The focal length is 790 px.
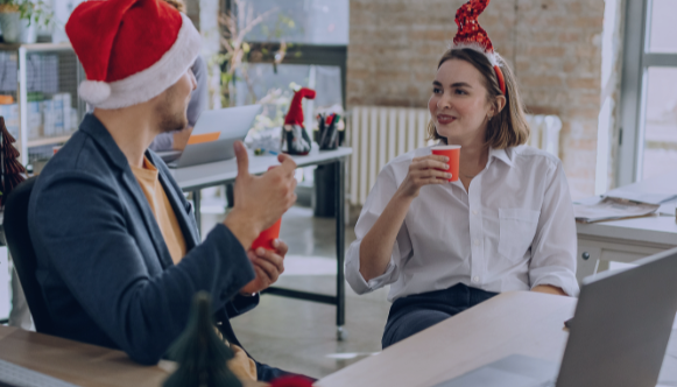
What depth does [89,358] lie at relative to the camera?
126 cm

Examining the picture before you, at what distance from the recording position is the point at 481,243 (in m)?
1.93

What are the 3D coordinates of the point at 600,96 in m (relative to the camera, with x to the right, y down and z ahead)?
(1.48, -0.55, 4.39)

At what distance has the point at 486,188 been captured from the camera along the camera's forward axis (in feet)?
6.59

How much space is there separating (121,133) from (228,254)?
13.6 inches

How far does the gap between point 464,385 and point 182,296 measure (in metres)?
0.44

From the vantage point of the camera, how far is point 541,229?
197 centimetres

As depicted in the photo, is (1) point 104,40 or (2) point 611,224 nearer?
(1) point 104,40

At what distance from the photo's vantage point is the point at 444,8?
4792 mm

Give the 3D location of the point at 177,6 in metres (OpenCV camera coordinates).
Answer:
(-0.70, -0.81, 3.43)

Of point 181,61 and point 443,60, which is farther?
point 443,60

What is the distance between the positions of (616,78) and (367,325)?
2.20 meters

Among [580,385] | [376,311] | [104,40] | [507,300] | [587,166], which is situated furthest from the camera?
[587,166]

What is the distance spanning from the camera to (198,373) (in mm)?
766

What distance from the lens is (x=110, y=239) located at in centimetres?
120

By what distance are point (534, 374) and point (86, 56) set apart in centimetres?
89

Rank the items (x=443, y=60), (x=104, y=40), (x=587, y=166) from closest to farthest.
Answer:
(x=104, y=40) < (x=443, y=60) < (x=587, y=166)

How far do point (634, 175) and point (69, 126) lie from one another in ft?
11.2

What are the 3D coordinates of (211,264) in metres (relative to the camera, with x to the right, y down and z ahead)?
(-0.19, 0.10, 1.17)

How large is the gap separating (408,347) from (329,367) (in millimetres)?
1762

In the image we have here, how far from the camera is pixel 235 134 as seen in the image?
10.2 ft

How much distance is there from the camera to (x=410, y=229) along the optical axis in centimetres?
199

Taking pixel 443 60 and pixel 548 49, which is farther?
pixel 548 49
